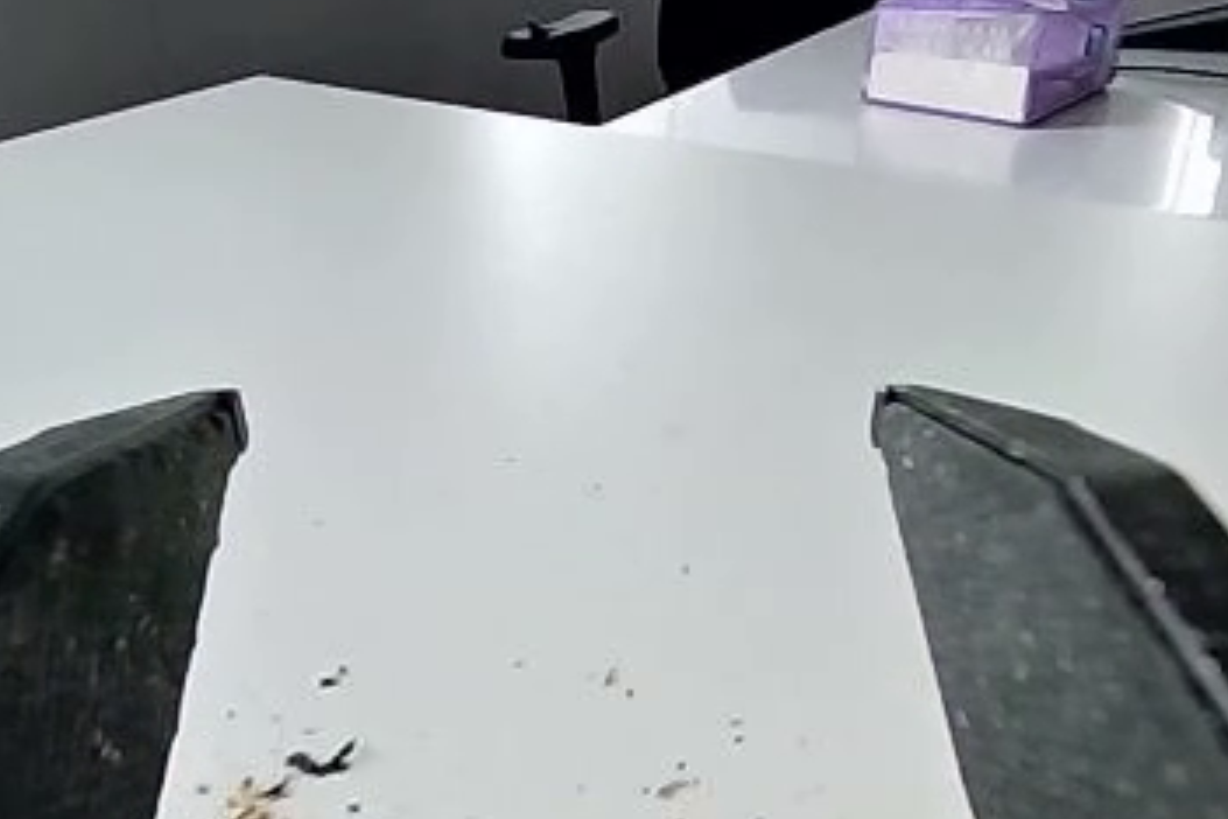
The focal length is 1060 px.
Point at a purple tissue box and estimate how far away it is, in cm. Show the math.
Pixel: (1019, 50)
Endpoints: (872, 20), (1114, 58)
Span in pixels = sqrt((1114 - 872)^2 + (58 - 20)^2) = 245 px
Actual span: about 12.9 cm
Depth = focal length * actual span / span in pixels = 1060 * 12.9 / 245 = 55.8 cm
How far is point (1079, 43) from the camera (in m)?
0.558
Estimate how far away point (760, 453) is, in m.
0.286
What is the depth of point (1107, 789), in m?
0.062
